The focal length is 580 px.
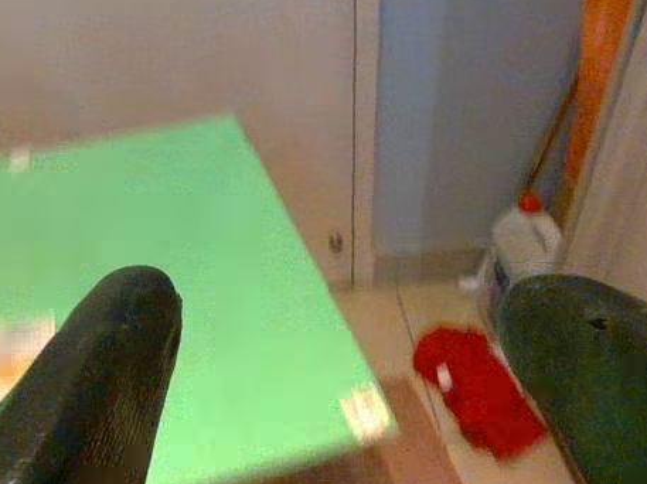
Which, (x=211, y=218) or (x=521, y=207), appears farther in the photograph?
(x=521, y=207)

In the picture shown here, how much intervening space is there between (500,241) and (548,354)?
2.960 ft

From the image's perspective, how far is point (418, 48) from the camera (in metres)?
0.902

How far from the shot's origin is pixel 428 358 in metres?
0.987

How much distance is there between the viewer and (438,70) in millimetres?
921

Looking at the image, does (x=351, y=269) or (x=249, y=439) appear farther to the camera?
(x=351, y=269)

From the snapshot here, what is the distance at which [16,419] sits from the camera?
0.059 m

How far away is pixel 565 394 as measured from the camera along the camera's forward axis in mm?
86

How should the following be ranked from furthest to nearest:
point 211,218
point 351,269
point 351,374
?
1. point 351,269
2. point 211,218
3. point 351,374

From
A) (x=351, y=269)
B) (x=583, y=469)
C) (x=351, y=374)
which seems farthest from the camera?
(x=351, y=269)

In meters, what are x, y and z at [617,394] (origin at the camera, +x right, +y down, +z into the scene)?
(0.038, 0.020, 0.074)

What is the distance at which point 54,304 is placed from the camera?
40.3 cm

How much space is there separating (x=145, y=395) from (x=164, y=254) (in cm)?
38.6

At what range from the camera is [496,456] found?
87.9cm

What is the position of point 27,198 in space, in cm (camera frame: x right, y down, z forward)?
(-28.4, -4.1, 53.5)

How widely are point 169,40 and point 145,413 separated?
0.881m

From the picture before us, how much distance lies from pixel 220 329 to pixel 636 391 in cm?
33.2

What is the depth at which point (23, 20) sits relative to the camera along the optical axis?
2.737ft

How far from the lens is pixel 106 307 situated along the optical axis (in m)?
0.079

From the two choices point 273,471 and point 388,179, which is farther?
point 388,179

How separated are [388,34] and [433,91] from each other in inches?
4.73

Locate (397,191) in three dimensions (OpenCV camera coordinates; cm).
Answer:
(13.2, -8.9, 103.4)

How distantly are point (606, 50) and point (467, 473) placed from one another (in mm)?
641
